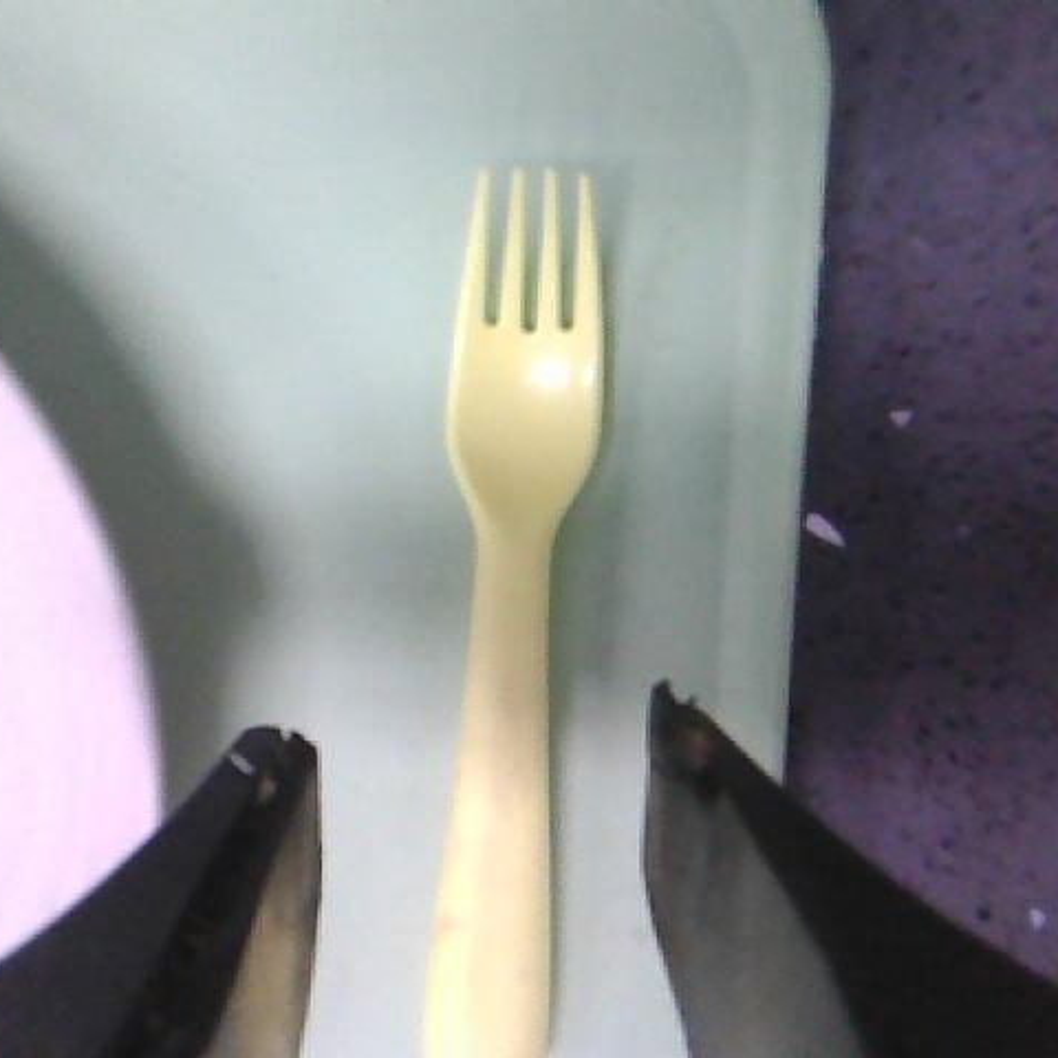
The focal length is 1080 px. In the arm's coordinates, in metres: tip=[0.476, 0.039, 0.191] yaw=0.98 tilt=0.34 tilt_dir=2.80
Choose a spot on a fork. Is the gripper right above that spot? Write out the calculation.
Fork: at (527, 369)
Spot straight below the gripper: (514, 675)
Error right in the picture ≈ 0.004 m
Error up in the picture ≈ 0.052 m
Picture right, in the arm's axes = (cos(yaw), sin(yaw)) = (cos(0.98), sin(0.98)) = (0.557, 0.830)
Picture up, in the arm's axes = (-sin(yaw), cos(yaw)) = (-0.830, 0.557)
Move = error right · picture right + error up · picture up = 0.004 · (0.557, 0.830) + 0.052 · (-0.830, 0.557) = (-0.041, 0.032) m
Target = tip + move = (0.476, 0.039) + (-0.041, 0.032) = (0.435, 0.071) m
Distance to move = √((-0.041)² + 0.032²) = 0.052 m
Lined up (within 0.02 m)? 0.052 ≥ 0.02, so no
